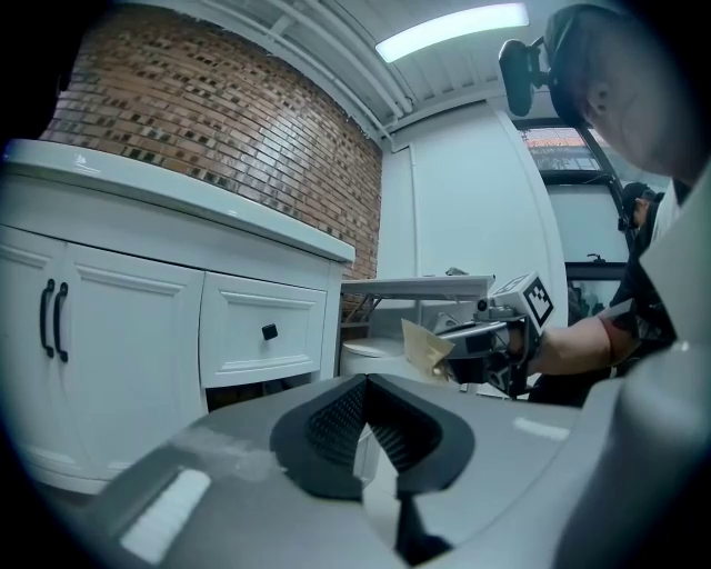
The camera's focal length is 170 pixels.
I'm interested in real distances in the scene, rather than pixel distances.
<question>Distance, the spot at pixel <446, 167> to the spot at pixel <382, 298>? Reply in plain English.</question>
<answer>About 117.0 centimetres apart.</answer>
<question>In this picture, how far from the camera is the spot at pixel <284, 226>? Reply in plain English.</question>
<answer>Approximately 33.1 centimetres.</answer>
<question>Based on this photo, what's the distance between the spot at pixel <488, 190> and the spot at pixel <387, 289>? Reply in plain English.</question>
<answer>Around 103.3 centimetres, point to point.</answer>
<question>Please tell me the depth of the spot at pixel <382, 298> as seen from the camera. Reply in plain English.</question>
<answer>Looks like 111.6 centimetres.</answer>
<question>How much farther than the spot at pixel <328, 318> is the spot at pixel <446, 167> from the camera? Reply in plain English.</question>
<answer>It's 64.0 centimetres deeper.</answer>
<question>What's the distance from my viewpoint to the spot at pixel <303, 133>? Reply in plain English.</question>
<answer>Maybe 84.5 centimetres.</answer>
